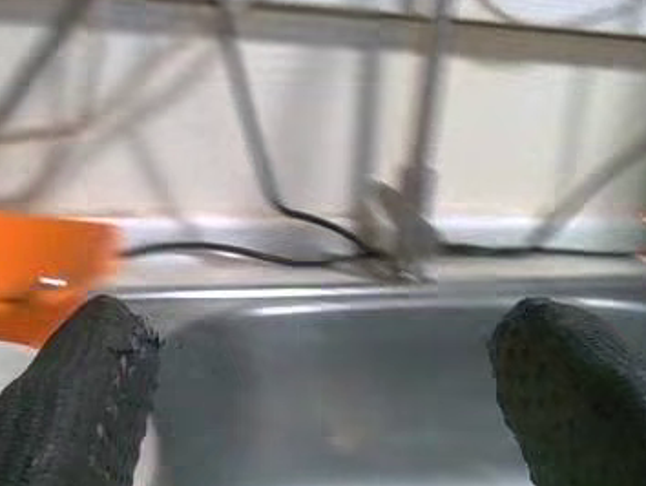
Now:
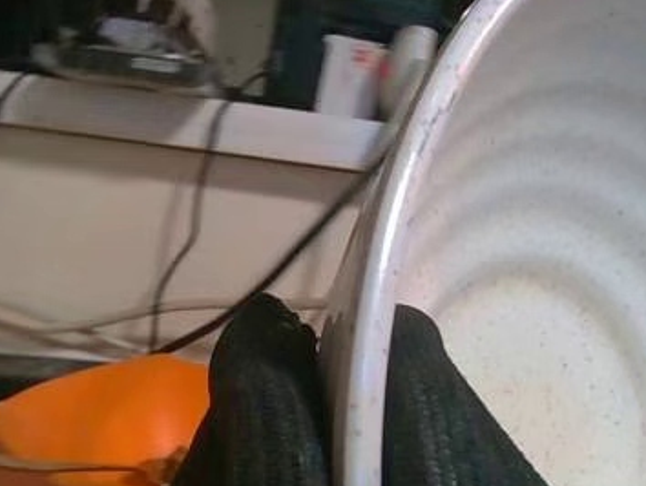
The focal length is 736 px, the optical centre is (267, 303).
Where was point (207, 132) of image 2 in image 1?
out of view
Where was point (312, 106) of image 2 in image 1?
out of view
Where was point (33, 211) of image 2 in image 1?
out of view
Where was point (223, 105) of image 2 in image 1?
out of view
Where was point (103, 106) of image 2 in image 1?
out of view
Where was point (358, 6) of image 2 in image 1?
out of view
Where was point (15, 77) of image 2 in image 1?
out of view
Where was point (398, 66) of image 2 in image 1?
out of view
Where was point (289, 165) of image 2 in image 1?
out of view
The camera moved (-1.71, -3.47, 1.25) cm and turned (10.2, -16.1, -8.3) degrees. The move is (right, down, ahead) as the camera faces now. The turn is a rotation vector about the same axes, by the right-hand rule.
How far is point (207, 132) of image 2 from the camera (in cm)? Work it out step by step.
In image 1: out of view, so can't triangulate
Estimated depth ≈ 52.8 cm
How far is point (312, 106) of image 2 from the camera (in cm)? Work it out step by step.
In image 1: out of view, so can't triangulate
Estimated depth ≈ 58.9 cm
